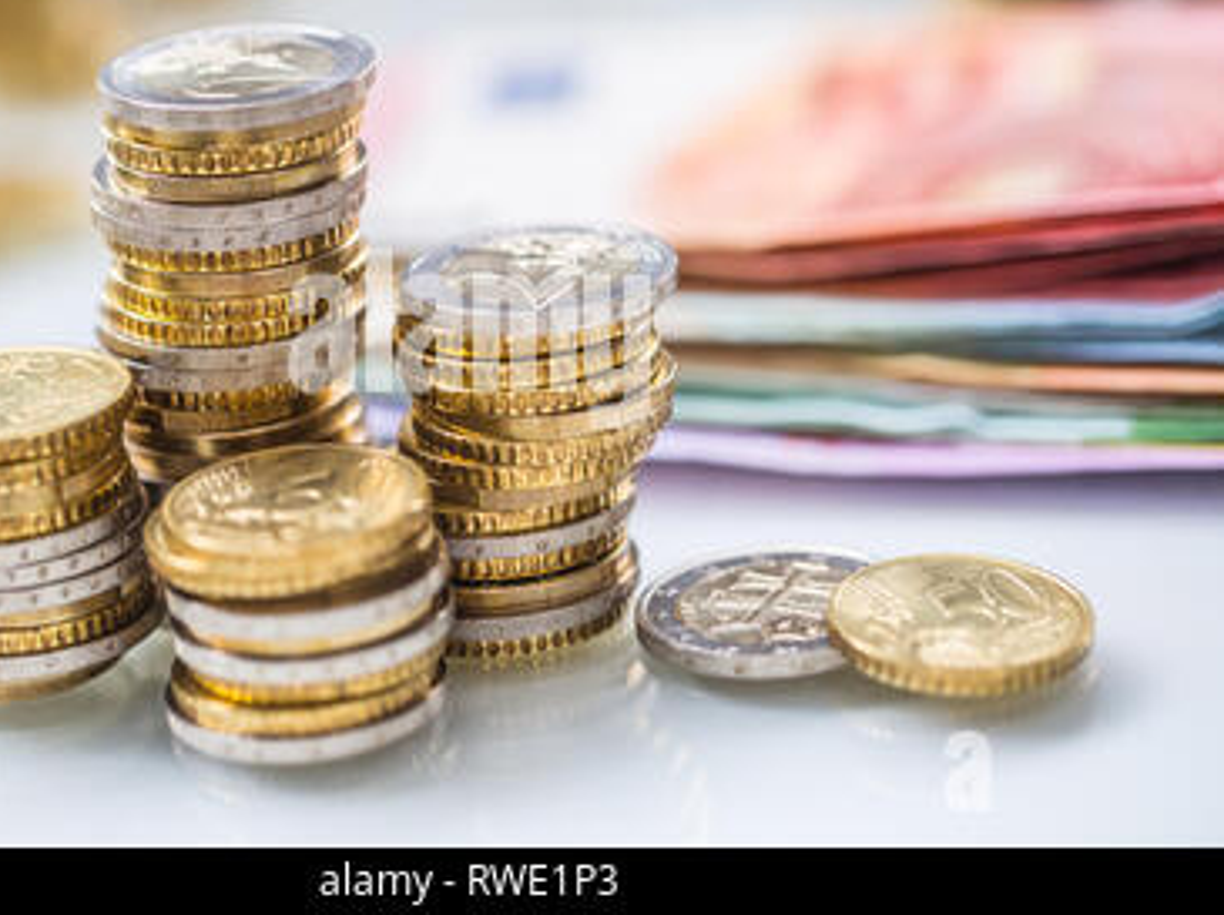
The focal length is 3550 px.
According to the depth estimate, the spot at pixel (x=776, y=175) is 15.9 inches from the camera.
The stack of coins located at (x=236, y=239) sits 12.9 inches from the camera.
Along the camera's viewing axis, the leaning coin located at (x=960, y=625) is 12.5 inches out.
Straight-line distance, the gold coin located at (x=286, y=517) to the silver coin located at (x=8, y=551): 1.0 inches.
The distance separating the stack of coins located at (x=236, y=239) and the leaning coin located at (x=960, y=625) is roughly 2.9 inches.
